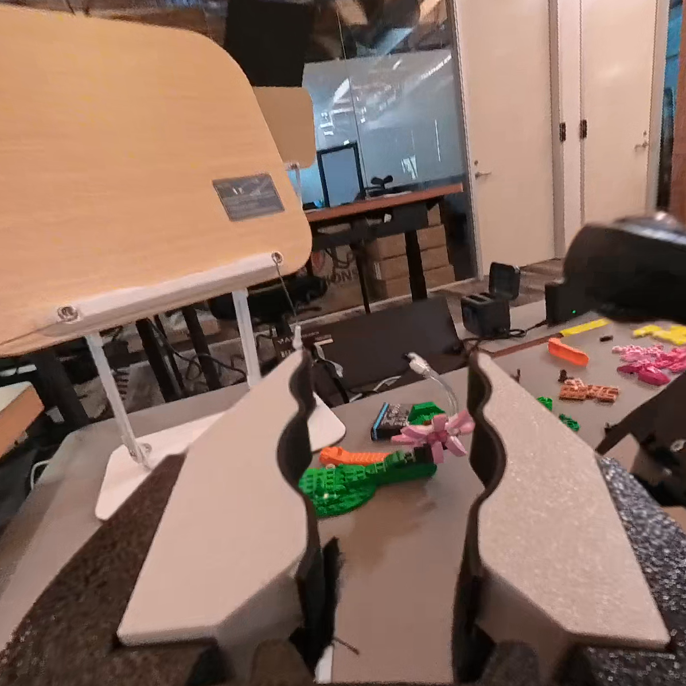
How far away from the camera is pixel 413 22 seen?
12.890 ft

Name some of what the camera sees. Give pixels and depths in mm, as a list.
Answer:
- wood-grain board (49, 162): 393 mm
- smooth matt grey bench (394, 555): 272 mm

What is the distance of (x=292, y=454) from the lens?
0.318 feet

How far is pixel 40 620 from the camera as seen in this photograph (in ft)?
0.208

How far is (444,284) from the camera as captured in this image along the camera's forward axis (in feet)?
14.329

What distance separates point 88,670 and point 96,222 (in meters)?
0.399

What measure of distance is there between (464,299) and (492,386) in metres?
0.581

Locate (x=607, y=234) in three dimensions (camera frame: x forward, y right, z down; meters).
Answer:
(0.139, 0.082, -0.032)

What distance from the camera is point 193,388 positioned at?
108.48 inches

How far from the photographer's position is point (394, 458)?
34.5 centimetres

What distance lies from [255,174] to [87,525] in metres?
0.363

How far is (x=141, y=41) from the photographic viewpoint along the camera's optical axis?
18.50 inches

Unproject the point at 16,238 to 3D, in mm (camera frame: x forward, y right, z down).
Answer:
(365, -224, -67)

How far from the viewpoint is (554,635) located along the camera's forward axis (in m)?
0.055
